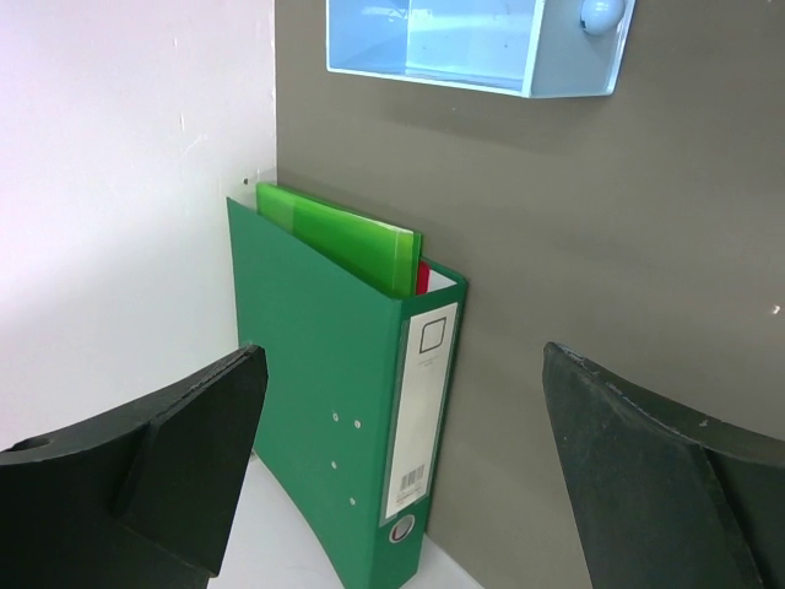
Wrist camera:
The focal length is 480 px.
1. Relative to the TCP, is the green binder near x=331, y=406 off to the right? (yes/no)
no
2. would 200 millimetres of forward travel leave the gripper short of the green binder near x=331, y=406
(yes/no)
no
